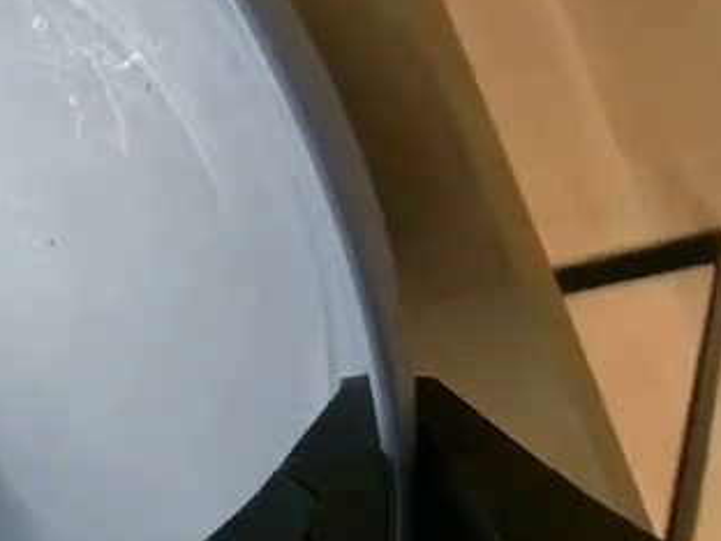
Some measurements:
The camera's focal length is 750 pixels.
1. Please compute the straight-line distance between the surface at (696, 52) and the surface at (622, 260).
7.2 centimeters
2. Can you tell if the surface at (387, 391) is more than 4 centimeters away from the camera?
Yes
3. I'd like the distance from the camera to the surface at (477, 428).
8.7 centimeters
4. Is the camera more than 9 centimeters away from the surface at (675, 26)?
Yes
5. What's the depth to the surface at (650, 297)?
26.2 centimeters
